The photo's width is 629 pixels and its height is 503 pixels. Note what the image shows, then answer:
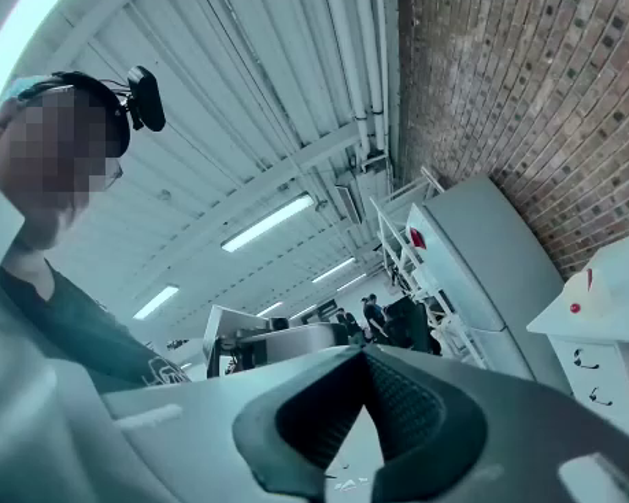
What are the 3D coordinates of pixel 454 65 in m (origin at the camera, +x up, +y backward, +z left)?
(1.075, -0.741, -0.731)

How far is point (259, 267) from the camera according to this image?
13.850 ft

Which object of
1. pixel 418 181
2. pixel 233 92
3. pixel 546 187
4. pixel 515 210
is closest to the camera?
pixel 546 187

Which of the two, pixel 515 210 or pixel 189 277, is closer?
pixel 515 210

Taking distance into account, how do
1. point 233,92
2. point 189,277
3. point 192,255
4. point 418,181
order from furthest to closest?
point 189,277 > point 192,255 > point 418,181 > point 233,92

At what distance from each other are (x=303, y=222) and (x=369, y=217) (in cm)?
122.1

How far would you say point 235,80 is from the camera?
1.33 meters

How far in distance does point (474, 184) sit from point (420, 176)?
1161mm

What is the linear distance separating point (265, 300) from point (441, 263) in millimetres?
4840

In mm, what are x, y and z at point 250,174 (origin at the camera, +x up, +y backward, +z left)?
(845, -2270, 743)

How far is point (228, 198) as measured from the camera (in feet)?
7.85

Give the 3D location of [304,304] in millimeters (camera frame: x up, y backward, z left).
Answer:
(-1310, -5106, 256)

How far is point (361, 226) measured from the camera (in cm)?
410.0

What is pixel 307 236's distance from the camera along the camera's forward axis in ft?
13.37

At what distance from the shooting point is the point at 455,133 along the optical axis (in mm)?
1098

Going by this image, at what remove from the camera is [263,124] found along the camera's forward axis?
177.4 cm

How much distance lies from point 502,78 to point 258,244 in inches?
141.70

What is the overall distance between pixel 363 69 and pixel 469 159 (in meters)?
1.14

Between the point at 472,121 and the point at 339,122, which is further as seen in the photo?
the point at 339,122

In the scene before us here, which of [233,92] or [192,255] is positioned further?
[192,255]

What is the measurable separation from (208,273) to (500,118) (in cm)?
422.4

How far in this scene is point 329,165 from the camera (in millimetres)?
2594

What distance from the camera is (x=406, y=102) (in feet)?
4.72
